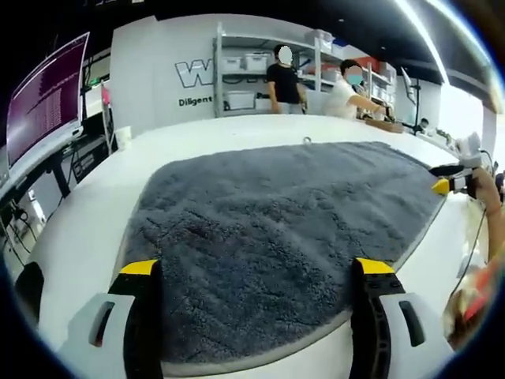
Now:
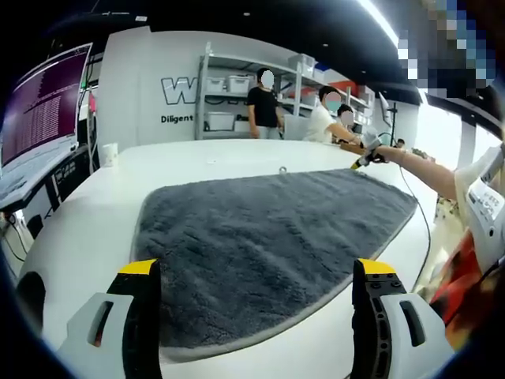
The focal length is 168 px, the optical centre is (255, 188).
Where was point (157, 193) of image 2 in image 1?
[165, 168]
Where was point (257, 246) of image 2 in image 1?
[278, 224]
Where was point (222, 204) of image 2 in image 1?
[238, 175]
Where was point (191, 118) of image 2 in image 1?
[210, 99]
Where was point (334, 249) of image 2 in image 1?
[374, 230]
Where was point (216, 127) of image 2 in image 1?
[236, 106]
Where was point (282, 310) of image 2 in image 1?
[308, 318]
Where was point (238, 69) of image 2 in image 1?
[254, 48]
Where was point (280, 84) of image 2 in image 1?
[299, 60]
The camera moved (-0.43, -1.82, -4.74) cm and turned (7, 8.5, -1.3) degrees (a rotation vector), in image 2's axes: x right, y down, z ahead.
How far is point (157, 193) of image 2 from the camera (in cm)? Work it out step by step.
Same point in image 1: (165, 168)
Lens distortion: too large to triangulate
Depth by eye ≈ 29.4 cm
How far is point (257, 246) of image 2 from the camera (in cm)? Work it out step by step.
Same point in image 1: (278, 224)
Lens distortion: small
Without the rotation = (278, 224) rotated by (-7, -8.5, 1.3) degrees = (252, 246)
Disparity in x = 252 - 257 = -5 px, too small to triangulate
Depth by eye ≈ 19.4 cm
